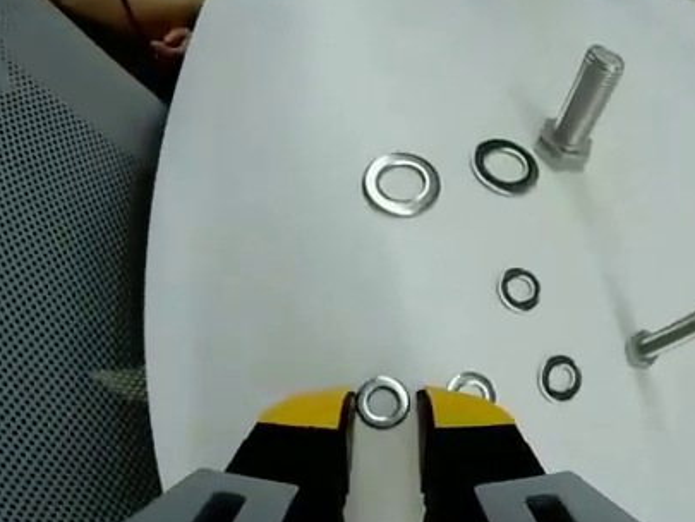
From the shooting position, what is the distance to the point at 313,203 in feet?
0.547

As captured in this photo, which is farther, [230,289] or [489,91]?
[489,91]

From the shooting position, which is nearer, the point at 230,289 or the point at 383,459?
the point at 383,459

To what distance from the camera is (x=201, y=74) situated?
0.741 ft

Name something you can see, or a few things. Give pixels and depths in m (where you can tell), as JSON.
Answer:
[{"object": "table", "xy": [280, 263], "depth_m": 0.154}, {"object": "large bolt", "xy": [582, 107], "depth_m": 0.133}, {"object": "small bolt", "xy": [687, 328]}, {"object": "small washer", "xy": [383, 400], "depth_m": 0.127}]

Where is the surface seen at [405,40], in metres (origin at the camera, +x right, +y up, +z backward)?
(0.041, 0.157, -0.223)

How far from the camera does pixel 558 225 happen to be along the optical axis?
0.494 feet

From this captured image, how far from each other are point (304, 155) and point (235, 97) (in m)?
0.076

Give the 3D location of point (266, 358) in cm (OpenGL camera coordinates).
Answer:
(-3.2, -3.8, -13.7)

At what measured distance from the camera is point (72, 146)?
16.0cm

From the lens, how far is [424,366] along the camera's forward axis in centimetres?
13.1

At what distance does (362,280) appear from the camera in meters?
0.148

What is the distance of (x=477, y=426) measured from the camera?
8.6 cm

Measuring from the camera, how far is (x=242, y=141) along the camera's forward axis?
0.189m

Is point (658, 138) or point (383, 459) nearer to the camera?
point (383, 459)

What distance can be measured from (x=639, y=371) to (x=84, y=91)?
1.096ft

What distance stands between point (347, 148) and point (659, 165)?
7.80 inches

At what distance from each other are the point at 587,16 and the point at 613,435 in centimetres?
37.4
